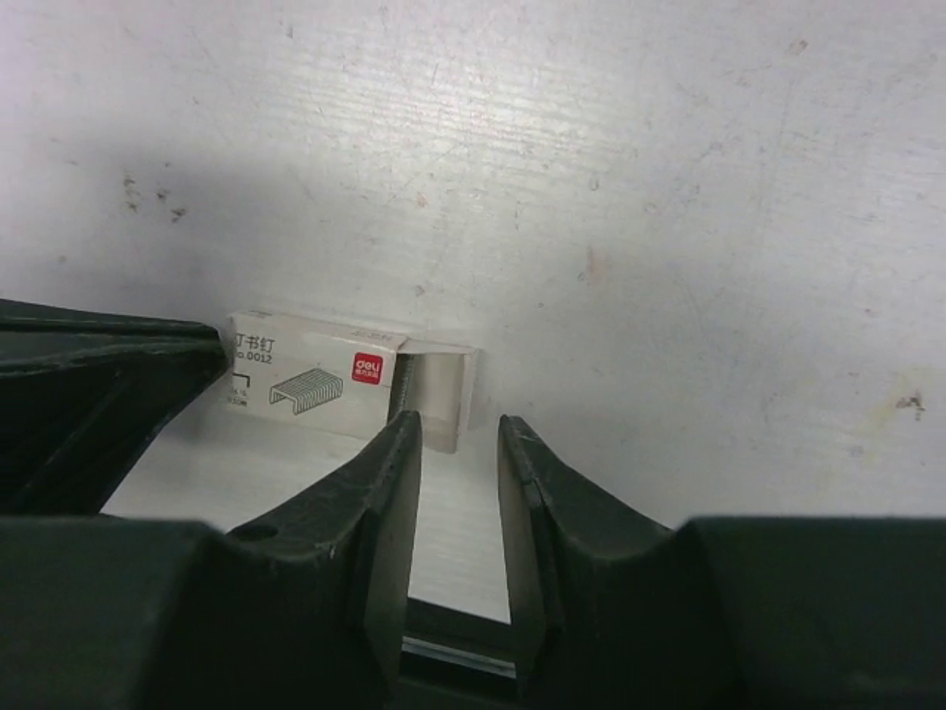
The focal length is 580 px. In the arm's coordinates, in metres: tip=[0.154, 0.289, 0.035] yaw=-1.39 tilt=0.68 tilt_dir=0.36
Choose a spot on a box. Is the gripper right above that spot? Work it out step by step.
Box: at (322, 376)
Spot straight below the gripper: (476, 390)
Offset right in the image ≈ -0.043 m
Offset up in the image ≈ 0.007 m
Image right, in the arm's axes = (cos(yaw), sin(yaw)) = (cos(-1.39), sin(-1.39)) = (0.180, -0.984)
Image up, in the arm's axes = (-sin(yaw), cos(yaw)) = (0.984, 0.180)
Move = offset right · image right + offset up · image up = -0.043 · (0.180, -0.984) + 0.007 · (0.984, 0.180) = (-0.001, 0.044) m
Target = tip + move = (0.154, 0.289) + (-0.001, 0.044) = (0.153, 0.333) m
Length of the move = √((-0.001)² + 0.044²) = 0.044 m
Lined up (within 0.02 m)? 0.044 ≥ 0.02, so no
